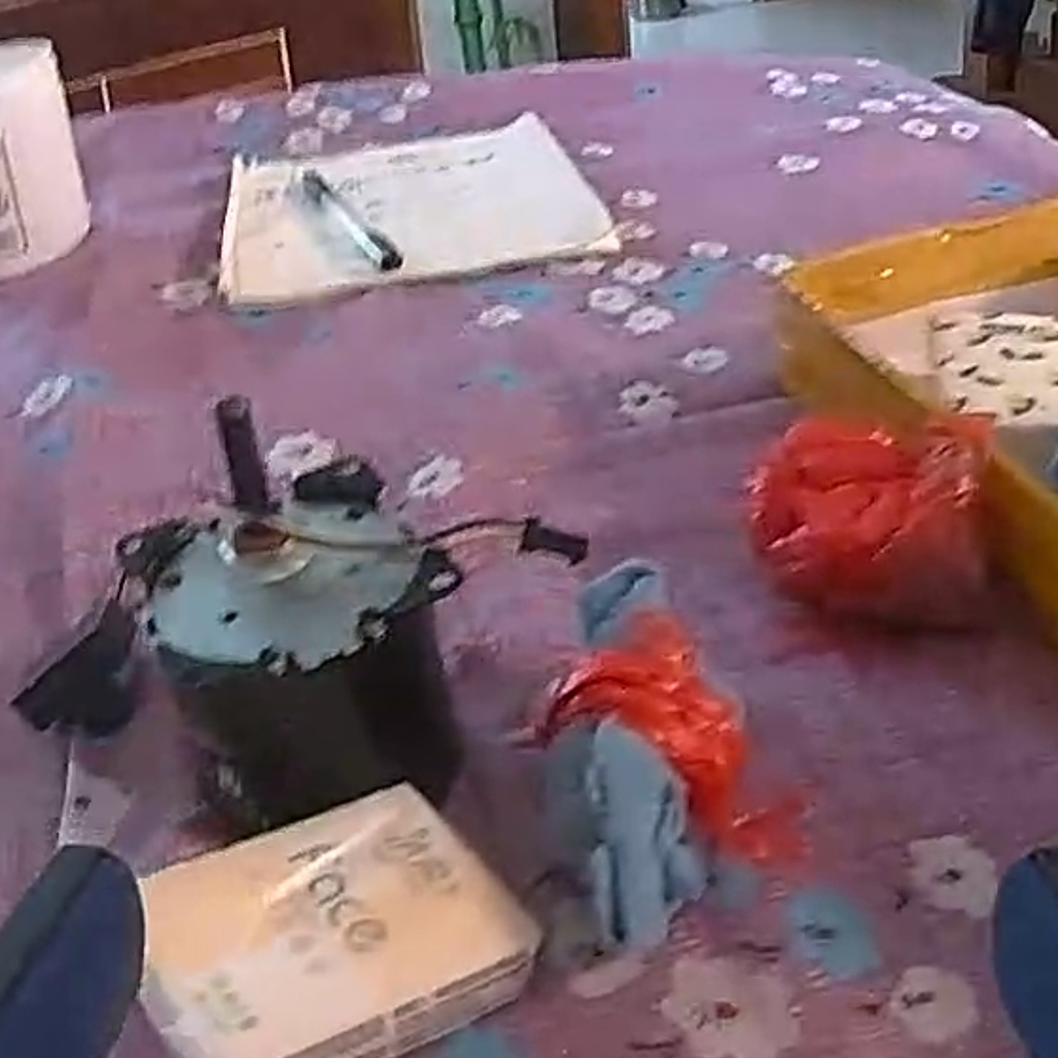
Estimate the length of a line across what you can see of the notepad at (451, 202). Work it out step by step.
Actual span ≈ 17.7 cm
Edges: (221, 239), (584, 181)
Span in the image = √((584 - 221)² + (239 - 181)²) = 368 px
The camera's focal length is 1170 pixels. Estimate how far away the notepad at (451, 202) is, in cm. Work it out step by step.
Distance = focal length × actual span / span in the image = 1170 × 17.7 / 368 = 56.3 cm
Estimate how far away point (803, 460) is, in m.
0.29
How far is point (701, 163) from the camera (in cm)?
58.8
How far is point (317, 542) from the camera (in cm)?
22.7
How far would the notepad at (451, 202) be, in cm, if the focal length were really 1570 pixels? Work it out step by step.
Distance = focal length × actual span / span in the image = 1570 × 17.7 / 368 = 75.5 cm
